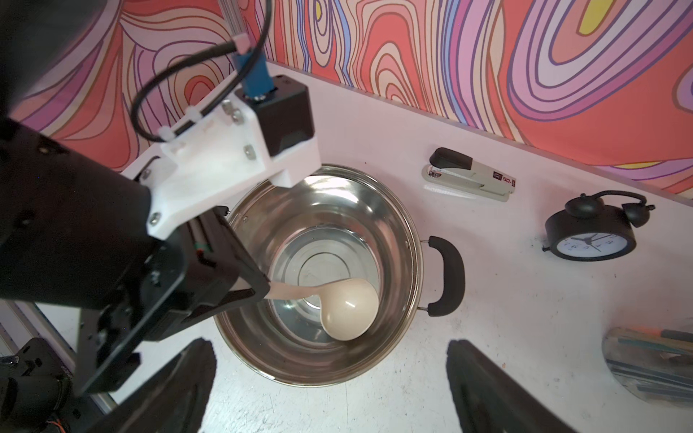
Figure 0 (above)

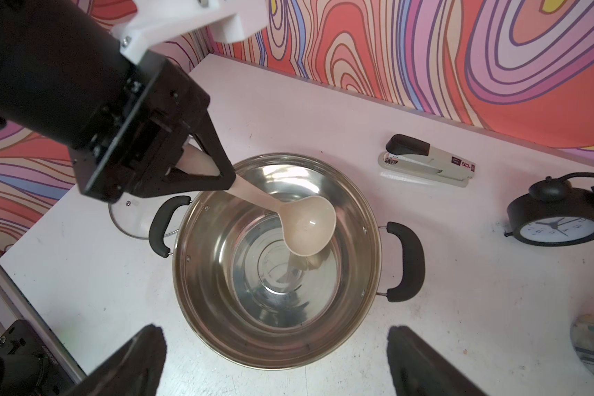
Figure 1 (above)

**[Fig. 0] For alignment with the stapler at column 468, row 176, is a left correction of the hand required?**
No

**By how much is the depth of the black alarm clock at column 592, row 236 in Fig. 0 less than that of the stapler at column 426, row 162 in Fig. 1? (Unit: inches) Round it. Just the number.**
3

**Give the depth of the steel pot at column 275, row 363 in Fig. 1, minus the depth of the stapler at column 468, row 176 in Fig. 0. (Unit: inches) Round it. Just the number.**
-7

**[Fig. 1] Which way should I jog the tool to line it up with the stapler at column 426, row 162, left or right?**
right

